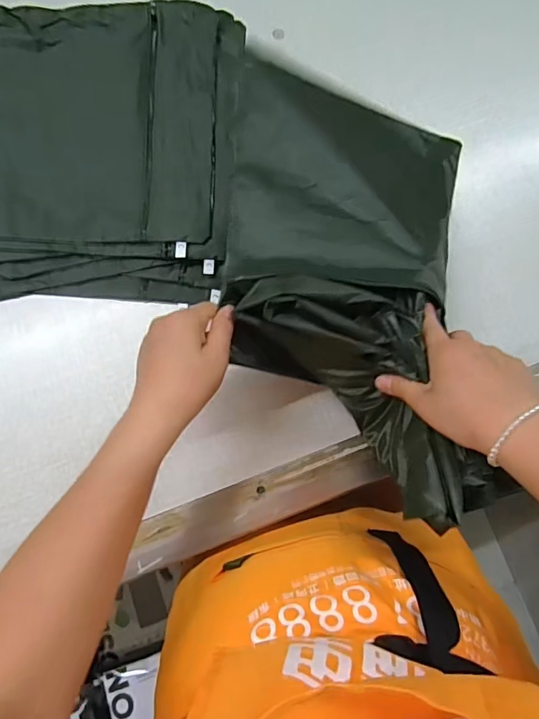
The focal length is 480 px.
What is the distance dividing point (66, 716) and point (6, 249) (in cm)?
42.3

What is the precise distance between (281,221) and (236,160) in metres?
0.068

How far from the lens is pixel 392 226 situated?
419 mm

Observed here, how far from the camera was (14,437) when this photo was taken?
48.6 cm

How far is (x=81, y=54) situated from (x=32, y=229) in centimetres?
20.5

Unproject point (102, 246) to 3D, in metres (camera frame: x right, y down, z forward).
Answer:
(-0.176, -0.119, 0.503)

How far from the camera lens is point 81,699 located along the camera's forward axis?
0.856 m

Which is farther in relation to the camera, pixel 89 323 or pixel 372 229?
pixel 89 323

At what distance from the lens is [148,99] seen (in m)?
0.516

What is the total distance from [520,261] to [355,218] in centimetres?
22.3

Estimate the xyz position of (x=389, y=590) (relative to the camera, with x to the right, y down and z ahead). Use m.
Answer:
(0.091, 0.175, 0.361)

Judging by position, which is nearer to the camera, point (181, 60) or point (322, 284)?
point (322, 284)

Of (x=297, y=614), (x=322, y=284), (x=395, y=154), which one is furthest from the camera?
(x=395, y=154)

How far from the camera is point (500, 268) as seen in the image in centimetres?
51.5

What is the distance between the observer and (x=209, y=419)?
492mm

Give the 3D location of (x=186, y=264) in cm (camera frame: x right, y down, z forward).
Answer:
(-8.7, -10.1, 50.4)

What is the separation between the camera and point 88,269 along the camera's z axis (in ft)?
1.658

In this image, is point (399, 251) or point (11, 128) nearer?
point (399, 251)

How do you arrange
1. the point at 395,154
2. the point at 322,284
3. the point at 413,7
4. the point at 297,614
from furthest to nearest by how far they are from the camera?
1. the point at 413,7
2. the point at 395,154
3. the point at 322,284
4. the point at 297,614

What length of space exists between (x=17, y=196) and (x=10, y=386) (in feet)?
0.660

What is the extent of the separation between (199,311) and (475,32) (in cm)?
49.3

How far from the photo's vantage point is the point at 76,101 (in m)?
0.517

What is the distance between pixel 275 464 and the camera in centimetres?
48.9
